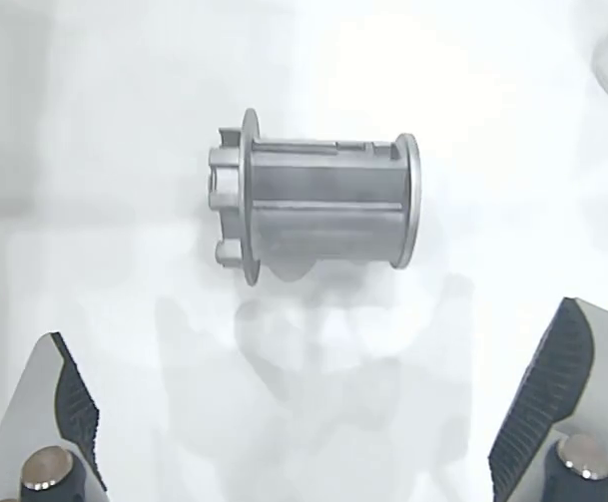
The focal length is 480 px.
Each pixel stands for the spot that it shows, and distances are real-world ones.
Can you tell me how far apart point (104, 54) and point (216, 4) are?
0.176 ft

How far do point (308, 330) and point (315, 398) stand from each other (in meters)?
0.027

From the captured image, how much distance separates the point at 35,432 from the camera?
0.292ft

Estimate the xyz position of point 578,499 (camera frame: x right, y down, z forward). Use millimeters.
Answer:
(40, 37, 67)

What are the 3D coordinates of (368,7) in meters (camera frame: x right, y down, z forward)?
(0.026, -0.099, 0.202)

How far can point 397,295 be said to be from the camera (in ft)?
0.624

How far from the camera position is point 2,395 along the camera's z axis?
0.210 meters

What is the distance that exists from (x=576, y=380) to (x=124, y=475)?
185 millimetres

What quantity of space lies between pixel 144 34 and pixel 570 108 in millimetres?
181

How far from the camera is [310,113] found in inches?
7.93

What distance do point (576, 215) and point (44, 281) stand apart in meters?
0.222

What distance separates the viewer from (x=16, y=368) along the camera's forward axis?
8.26 inches

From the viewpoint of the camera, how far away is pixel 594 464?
0.069 meters

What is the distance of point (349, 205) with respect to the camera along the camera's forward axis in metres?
0.152

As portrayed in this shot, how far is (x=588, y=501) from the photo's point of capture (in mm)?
66

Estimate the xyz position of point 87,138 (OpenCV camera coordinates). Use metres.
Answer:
(-0.095, -0.047, 0.214)

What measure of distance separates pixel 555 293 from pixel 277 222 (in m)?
0.113

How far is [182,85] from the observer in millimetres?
210
